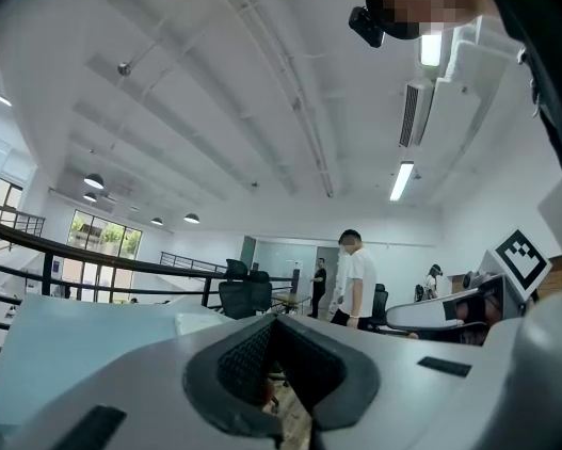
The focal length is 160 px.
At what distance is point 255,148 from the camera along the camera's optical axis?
3.282 meters

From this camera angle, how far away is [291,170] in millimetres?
4137

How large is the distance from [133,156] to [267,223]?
15.794 ft

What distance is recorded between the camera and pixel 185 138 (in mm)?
3158

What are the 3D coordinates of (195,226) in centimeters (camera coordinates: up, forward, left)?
(-3.7, 658.8, 377.2)

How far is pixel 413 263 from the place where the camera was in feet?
10.891

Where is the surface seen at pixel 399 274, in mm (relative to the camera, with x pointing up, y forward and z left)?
(-1180, 3382, -2939)

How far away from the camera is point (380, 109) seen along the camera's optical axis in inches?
76.09

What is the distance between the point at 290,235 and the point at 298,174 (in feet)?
5.862

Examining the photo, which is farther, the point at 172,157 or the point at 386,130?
the point at 172,157

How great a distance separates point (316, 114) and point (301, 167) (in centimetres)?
177.8

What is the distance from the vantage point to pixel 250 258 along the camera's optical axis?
605.9 centimetres

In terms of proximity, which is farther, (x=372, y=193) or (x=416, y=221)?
(x=372, y=193)

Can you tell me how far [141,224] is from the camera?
5541 millimetres

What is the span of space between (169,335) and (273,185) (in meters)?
4.971

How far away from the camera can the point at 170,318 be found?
75.9 centimetres

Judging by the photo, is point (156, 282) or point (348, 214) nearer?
point (348, 214)
